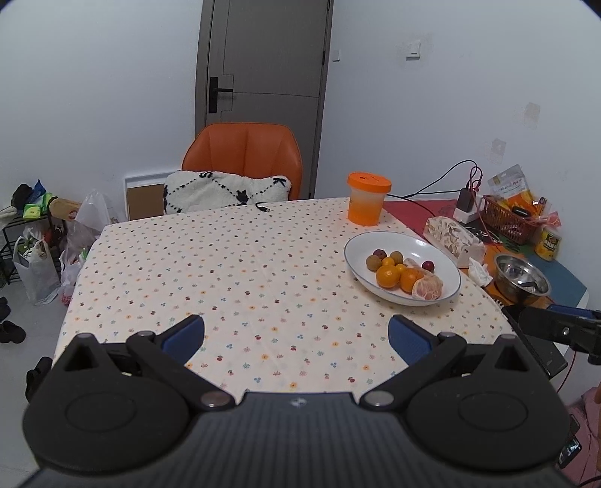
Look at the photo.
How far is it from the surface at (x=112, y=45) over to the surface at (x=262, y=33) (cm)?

93.7 centimetres.

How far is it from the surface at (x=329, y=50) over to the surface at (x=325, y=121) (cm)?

53.5 centimetres.

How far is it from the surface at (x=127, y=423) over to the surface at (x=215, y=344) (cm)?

28.2 centimetres.

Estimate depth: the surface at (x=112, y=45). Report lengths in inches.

39.9 inches.

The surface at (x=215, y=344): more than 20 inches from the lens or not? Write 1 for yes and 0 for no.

0

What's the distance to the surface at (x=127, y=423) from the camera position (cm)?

4.4 centimetres.

